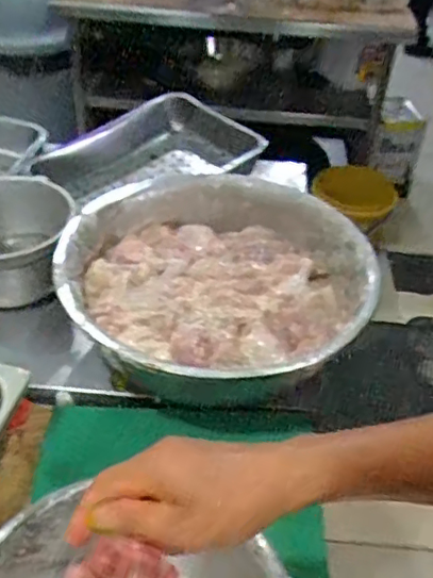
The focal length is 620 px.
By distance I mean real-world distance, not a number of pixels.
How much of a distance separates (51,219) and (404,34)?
157.3cm

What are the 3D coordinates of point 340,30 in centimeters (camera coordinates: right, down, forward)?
(38.0, -79.0, 189.4)

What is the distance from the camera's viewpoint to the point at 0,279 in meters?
0.821

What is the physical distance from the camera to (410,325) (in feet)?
6.743

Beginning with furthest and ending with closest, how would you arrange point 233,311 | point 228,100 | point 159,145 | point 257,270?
point 228,100
point 159,145
point 257,270
point 233,311

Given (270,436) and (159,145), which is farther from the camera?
(159,145)

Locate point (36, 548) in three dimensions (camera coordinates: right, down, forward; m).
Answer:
(-0.159, 0.229, 0.554)

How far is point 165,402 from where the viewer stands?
738 mm

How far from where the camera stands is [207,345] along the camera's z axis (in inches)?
28.26

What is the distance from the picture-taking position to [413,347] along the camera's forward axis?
2002 millimetres

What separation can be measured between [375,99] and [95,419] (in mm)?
2403

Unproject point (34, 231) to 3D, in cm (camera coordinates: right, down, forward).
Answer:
(-27.3, -8.6, 93.3)

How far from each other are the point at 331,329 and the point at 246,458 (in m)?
0.401

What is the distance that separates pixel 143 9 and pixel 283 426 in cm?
176.9

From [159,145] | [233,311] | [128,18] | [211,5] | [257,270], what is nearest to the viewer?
[233,311]

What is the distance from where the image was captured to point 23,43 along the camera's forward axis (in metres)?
2.147

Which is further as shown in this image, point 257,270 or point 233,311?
point 257,270

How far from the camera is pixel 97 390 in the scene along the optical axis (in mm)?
768

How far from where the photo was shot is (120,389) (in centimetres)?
75.6

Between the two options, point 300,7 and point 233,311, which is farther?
point 300,7

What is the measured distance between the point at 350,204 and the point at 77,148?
4.536 ft

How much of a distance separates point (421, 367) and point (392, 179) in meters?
0.806

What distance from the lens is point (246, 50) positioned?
212.5 centimetres
